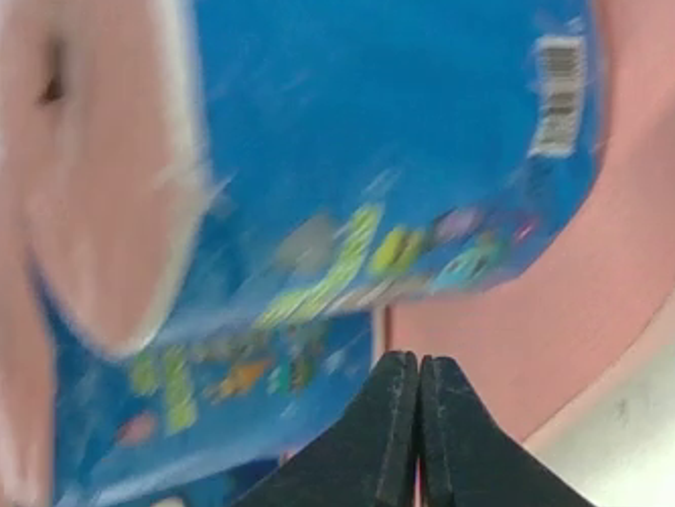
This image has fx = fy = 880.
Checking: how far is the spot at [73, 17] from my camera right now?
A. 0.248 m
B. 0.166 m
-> B
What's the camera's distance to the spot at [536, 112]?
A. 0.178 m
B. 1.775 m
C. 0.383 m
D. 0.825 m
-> A
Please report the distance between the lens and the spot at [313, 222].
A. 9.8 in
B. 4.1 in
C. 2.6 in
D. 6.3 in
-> D
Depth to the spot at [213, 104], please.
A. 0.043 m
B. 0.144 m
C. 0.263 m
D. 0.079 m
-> B
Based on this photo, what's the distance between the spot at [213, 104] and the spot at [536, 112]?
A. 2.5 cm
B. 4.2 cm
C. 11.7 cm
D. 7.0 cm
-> D
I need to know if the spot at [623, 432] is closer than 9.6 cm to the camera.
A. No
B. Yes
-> A
